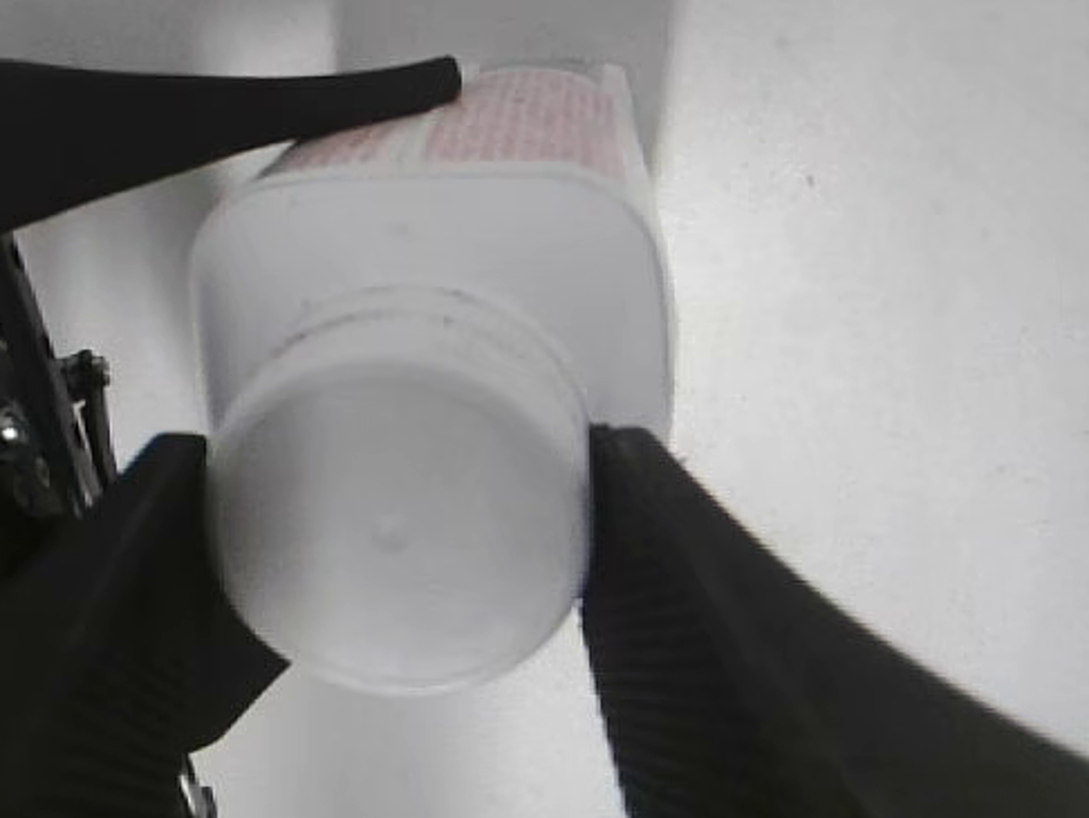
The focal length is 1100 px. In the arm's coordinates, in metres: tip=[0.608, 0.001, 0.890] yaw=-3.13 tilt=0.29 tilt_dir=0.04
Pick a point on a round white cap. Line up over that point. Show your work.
Round white cap: pixel (397, 536)
Spot straight below the gripper: (402, 512)
Gap right in the picture ≈ 0.004 m
Gap up in the picture ≈ 0.008 m (as if seen from straight overhead; perspective puts the point's pixel below the landing spot)
Picture right, in the arm's axes = (cos(yaw), sin(yaw)) = (cos(-3.13), sin(-3.13)) = (-1.000, -0.012)
Picture up, in the arm's axes = (-sin(yaw), cos(yaw)) = (0.012, -1.000)
Move = gap right × picture right + gap up × picture up = 0.004 × (-1.000, -0.012) + 0.008 × (0.012, -1.000) = (-0.004, -0.008) m
Target = tip + move = (0.608, 0.001) + (-0.004, -0.008) = (0.604, -0.007) m
Length of the move = √((-0.004)² + (-0.008)²) = 0.009 m
Already lined up (within 0.02 m)? 0.009 < 0.02, so yes
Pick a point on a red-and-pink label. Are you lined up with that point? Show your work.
Red-and-pink label: pixel (518, 126)
Spot straight below the gripper: (402, 512)
Gap right in the picture ≈ 0.005 m
Gap up in the picture ≈ 0.034 m
Picture right, in the arm's axes = (cos(yaw), sin(yaw)) = (cos(-3.13), sin(-3.13)) = (-1.000, -0.012)
Picture up, in the arm's axes = (-sin(yaw), cos(yaw)) = (0.012, -1.000)
Move = gap right × picture right + gap up × picture up = 0.005 × (-1.000, -0.012) + 0.034 × (0.012, -1.000) = (-0.005, -0.034) m
Target = tip + move = (0.608, 0.001) + (-0.005, -0.034) = (0.603, -0.033) m
Length of the move = √((-0.005)² + (-0.034)²) = 0.034 m
Lined up (within 0.02 m)? 0.034 ≥ 0.02, so no
